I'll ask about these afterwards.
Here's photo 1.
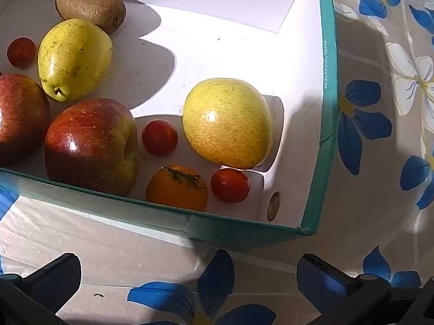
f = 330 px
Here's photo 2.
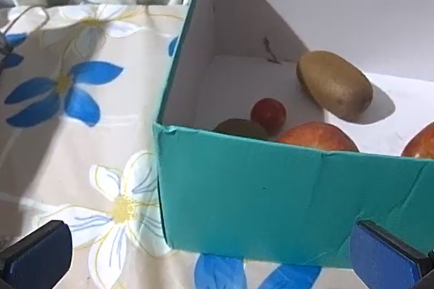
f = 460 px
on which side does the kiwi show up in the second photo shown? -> right
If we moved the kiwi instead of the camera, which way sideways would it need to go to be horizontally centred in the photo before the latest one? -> right
